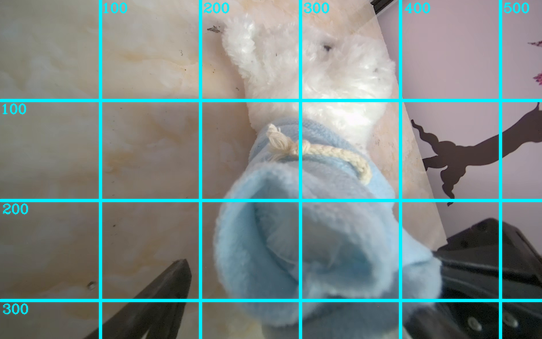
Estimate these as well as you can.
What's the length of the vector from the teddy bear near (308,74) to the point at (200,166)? Looks like 105 mm.
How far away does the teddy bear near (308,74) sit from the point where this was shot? 138 mm from the camera.
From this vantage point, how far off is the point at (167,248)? It's about 130 mm away.
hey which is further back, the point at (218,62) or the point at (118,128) The point at (218,62), I'd say.
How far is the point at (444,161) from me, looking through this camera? 550 mm, roughly.
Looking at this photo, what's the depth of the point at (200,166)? Roughly 152 mm from the viewpoint.
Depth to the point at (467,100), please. About 497 mm.
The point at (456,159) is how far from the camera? Somewhere near 531 mm.
